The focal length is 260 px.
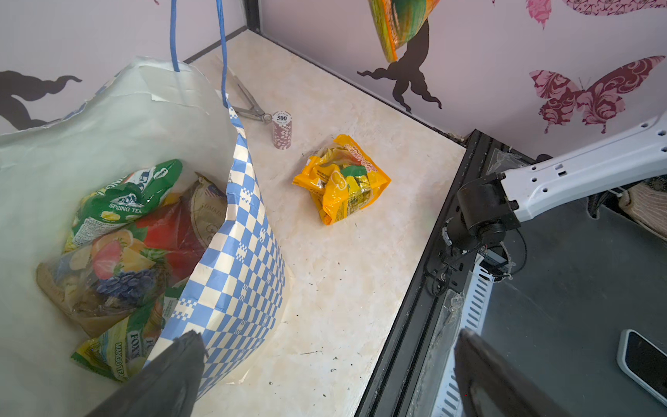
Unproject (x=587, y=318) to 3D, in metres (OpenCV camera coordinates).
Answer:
(0.464, 0.188, 0.498)

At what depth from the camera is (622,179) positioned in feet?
1.077

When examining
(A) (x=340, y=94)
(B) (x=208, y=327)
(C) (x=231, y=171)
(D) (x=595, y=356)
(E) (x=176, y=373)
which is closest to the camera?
(E) (x=176, y=373)

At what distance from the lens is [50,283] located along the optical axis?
28.8cm

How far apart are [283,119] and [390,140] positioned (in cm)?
26.6

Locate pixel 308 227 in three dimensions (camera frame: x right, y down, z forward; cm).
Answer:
(-4.8, 3.3, 48.9)

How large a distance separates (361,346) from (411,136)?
0.467 metres

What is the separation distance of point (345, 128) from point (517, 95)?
15.47 inches

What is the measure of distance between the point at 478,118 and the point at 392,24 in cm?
56.4

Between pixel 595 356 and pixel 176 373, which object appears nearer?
pixel 176 373

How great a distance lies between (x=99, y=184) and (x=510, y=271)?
686 millimetres

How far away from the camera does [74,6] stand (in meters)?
0.456

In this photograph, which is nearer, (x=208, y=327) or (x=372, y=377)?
(x=208, y=327)

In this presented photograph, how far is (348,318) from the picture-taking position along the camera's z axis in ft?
1.405

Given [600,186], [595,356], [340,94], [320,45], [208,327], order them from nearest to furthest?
1. [208,327]
2. [600,186]
3. [595,356]
4. [340,94]
5. [320,45]

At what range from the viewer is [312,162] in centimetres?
48.0

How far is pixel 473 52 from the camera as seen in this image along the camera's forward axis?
0.581 meters

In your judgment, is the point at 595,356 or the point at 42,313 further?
the point at 595,356

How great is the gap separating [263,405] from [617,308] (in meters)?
0.655

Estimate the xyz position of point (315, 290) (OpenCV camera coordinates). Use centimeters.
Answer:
(-3.0, 12.8, 44.0)

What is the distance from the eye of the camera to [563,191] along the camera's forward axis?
35.5cm

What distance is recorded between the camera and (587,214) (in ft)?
2.032

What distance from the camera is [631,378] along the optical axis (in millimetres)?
459
